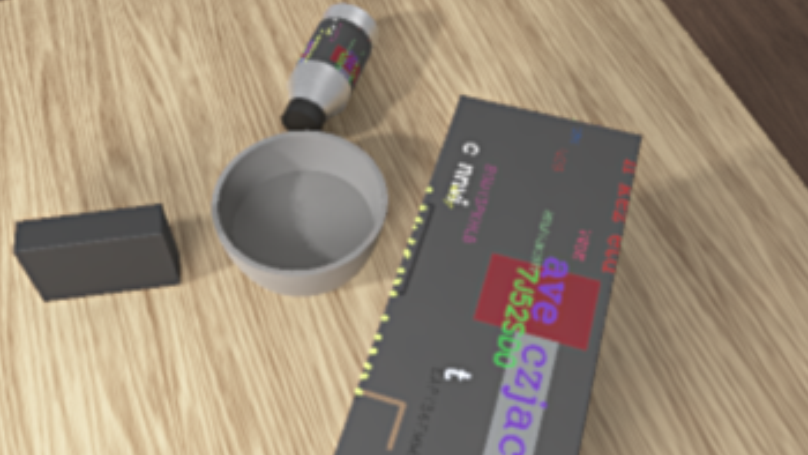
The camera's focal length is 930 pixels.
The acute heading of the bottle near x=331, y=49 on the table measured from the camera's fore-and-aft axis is 17°.
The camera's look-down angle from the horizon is 57°.
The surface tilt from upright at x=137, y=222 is 89°.
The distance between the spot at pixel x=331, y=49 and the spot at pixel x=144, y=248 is 8 inches.
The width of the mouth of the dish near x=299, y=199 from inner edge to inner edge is 4 inches.
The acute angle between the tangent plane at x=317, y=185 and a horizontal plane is 0°.
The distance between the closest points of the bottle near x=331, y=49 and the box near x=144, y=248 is 5 inches.
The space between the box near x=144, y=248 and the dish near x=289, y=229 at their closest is 1 inch.
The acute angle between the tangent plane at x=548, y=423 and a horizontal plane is 0°.
